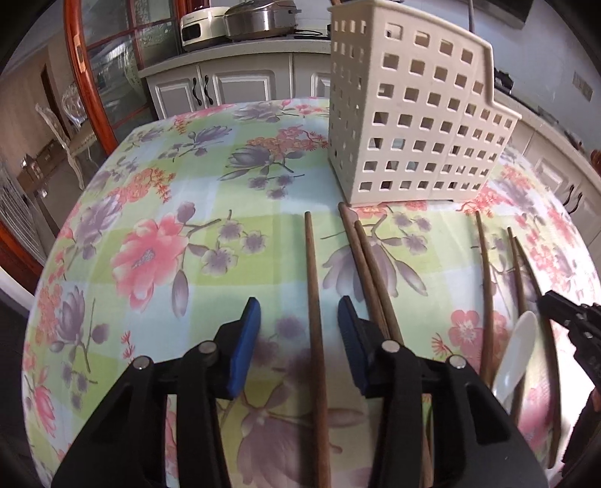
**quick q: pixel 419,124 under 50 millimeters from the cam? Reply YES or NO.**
NO

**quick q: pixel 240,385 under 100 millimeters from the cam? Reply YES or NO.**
YES

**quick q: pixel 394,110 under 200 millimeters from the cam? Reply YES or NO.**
YES

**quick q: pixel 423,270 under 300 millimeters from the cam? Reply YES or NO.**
YES

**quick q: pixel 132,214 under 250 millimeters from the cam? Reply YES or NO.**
YES

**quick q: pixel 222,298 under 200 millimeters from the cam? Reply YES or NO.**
YES

